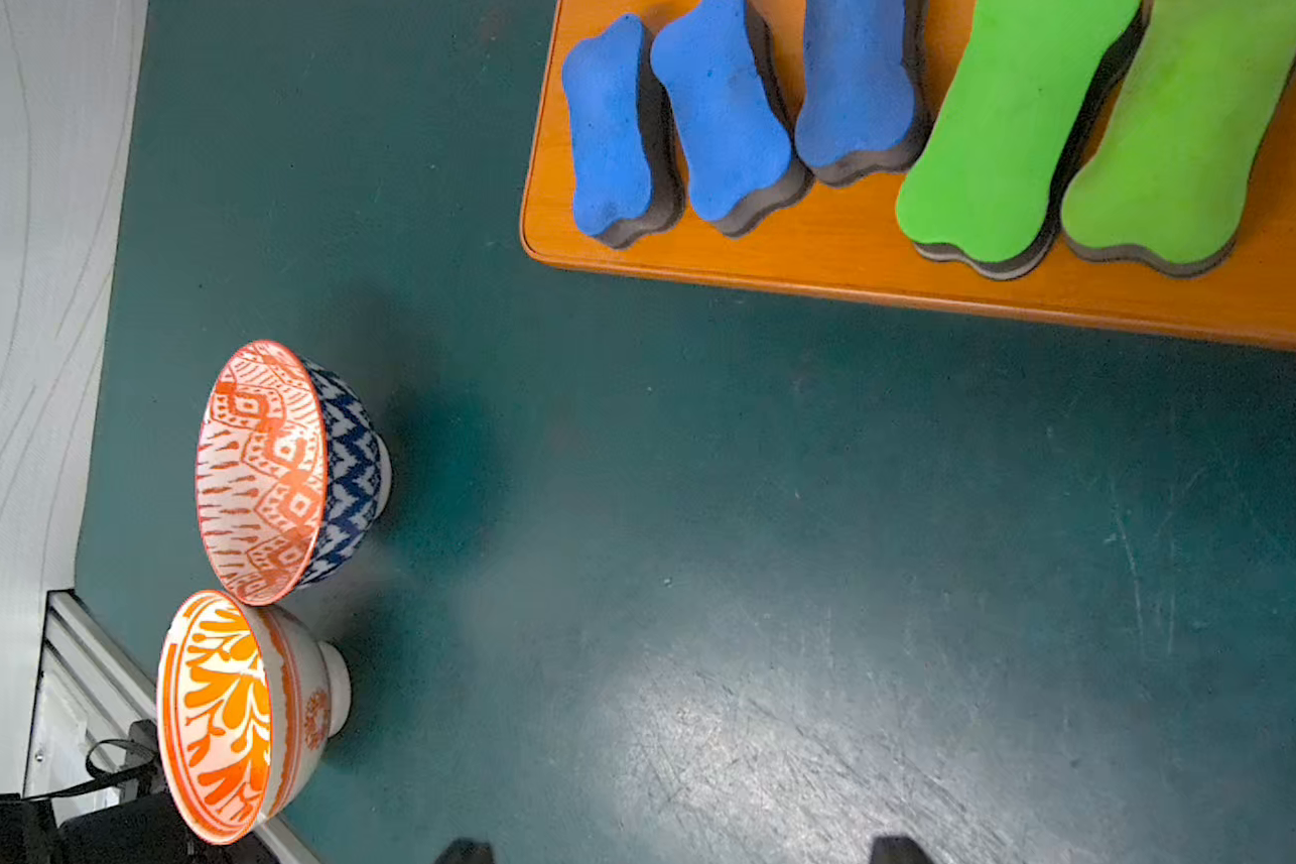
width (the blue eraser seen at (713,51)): 3.6 cm.
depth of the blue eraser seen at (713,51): 22.6 cm.
